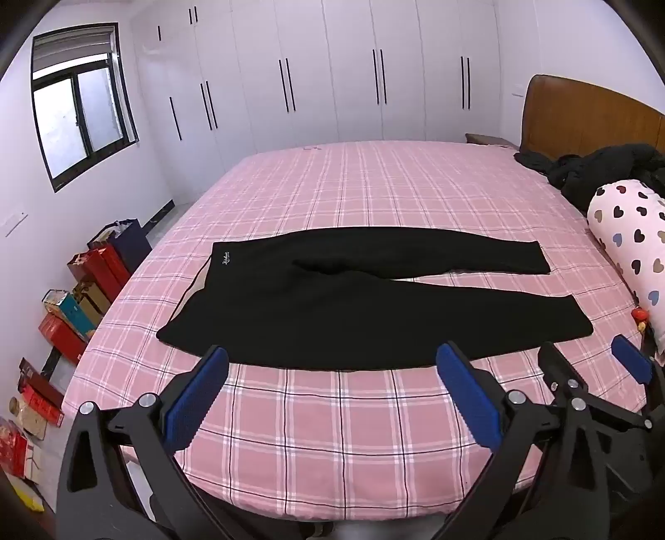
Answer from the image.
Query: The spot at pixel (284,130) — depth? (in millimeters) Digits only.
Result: 2062
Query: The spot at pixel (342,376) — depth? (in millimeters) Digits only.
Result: 387
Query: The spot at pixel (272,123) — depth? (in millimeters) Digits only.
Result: 2022
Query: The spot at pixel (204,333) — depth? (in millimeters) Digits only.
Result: 464
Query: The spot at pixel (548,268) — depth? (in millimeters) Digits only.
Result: 494
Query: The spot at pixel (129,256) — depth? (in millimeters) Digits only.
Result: 1439
